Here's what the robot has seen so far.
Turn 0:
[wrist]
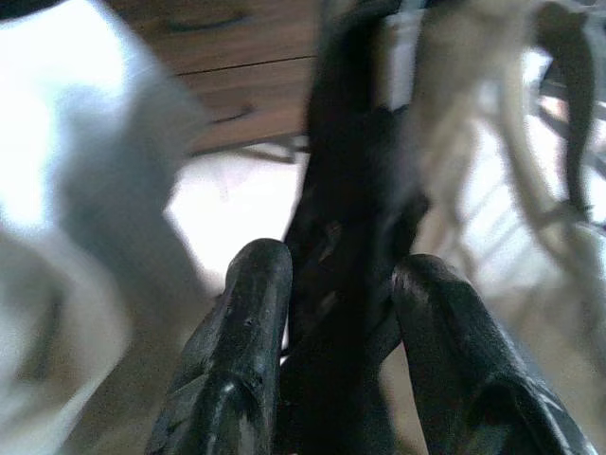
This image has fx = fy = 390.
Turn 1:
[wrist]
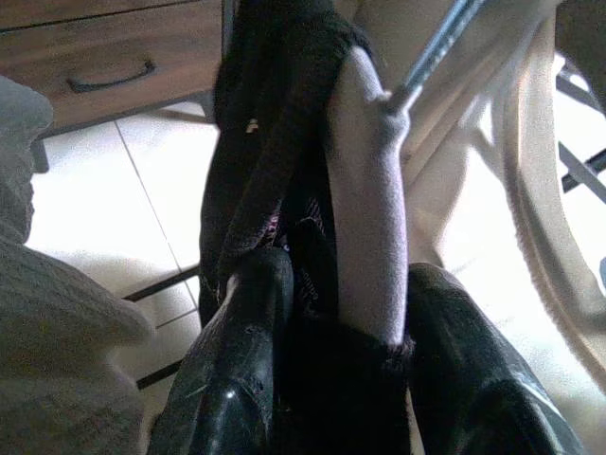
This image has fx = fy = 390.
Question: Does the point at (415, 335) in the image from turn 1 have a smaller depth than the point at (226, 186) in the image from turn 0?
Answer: Yes.

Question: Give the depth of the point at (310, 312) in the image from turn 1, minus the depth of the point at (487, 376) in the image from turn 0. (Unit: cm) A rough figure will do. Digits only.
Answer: 3

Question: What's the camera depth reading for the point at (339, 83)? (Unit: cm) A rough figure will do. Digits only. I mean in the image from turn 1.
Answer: 6

